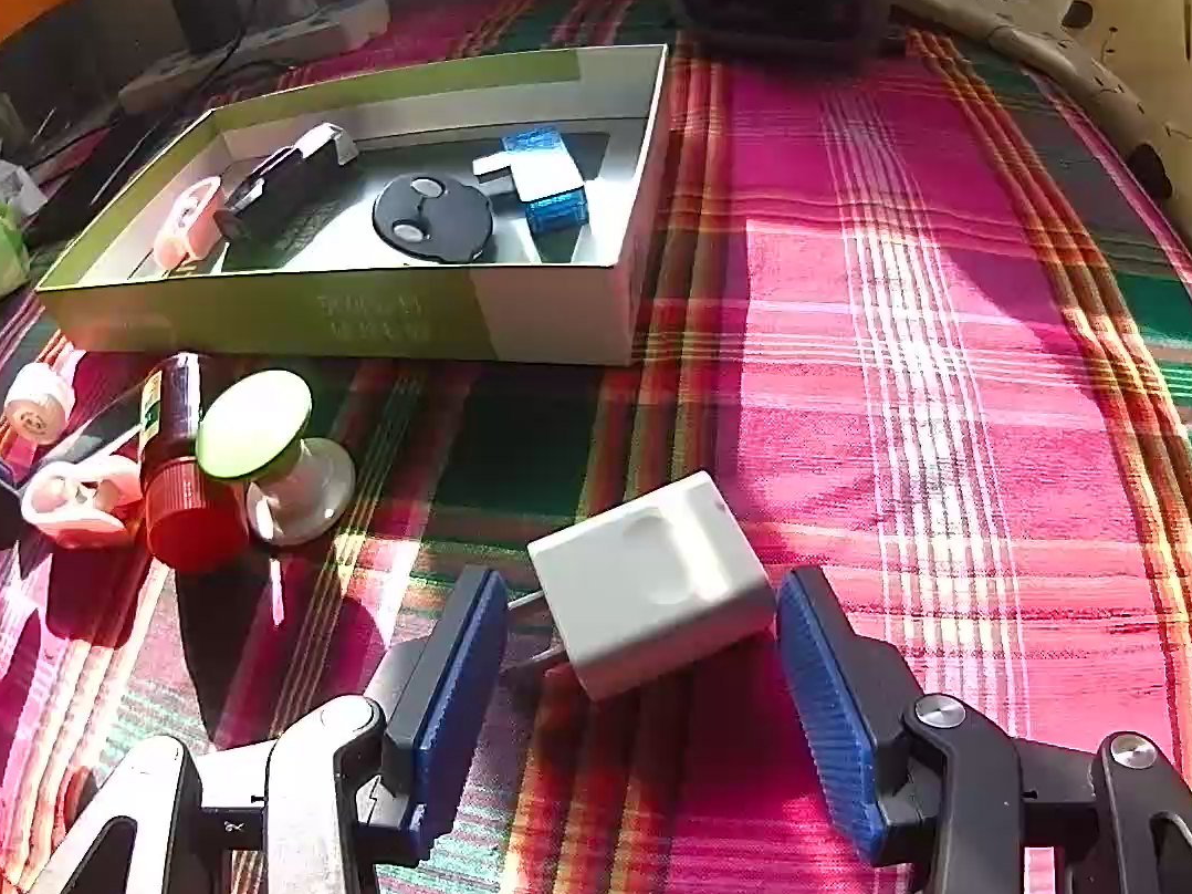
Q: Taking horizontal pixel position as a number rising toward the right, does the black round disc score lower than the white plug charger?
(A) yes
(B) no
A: A
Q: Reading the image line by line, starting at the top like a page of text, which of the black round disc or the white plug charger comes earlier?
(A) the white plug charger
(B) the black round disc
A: B
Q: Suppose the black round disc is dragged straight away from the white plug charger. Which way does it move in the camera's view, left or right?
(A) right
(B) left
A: B
